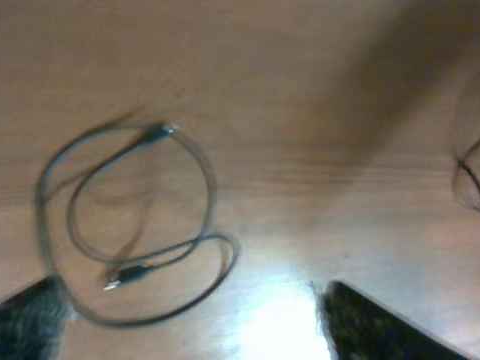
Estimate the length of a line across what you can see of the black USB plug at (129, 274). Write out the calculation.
Physical span ≈ 4.3 cm
Edge pixels: (108, 281), (152, 268)
Apparent span = √((152 - 108)² + (281 - 268)²) = 46 px
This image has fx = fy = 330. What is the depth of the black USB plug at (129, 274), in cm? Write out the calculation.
Depth = focal length × physical span / apparent span = 330 × 4.3 / 46 = 30.8 cm
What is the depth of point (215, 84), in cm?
32.6
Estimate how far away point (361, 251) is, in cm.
40.0
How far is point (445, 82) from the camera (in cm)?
42.7
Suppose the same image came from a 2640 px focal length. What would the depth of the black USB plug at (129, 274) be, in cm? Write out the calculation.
Depth = focal length × physical span / apparent span = 2640 × 4.3 / 46 = 246.8 cm
